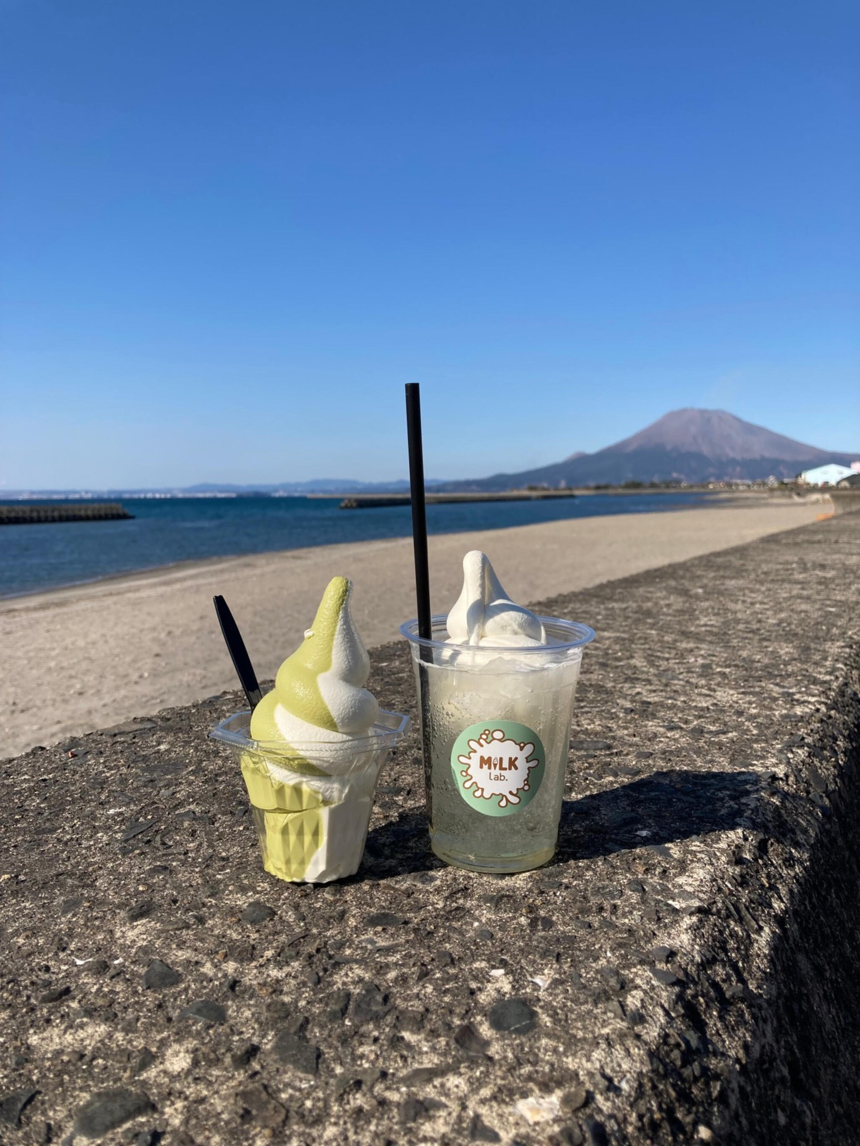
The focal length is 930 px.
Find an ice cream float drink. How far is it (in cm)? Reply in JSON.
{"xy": [494, 724], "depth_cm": 43.7}
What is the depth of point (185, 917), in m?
0.435
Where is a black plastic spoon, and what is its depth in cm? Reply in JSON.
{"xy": [237, 652], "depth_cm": 46.9}
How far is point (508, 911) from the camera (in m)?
0.430
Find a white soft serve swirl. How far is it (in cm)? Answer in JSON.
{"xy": [490, 611], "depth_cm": 46.4}
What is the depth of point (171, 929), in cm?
42.7
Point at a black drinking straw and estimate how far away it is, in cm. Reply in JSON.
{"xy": [418, 508], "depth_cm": 43.7}
